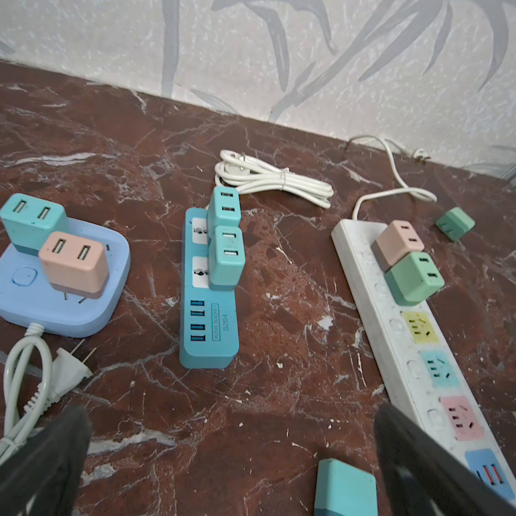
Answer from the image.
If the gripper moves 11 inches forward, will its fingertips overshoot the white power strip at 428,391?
Yes.

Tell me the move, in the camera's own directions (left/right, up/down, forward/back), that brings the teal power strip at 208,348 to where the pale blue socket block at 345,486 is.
Right: 4.2 inches; down: 3.6 inches; back: 1.0 inches.

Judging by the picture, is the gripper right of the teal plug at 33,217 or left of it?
Right.

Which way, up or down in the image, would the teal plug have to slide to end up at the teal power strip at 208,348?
Down.

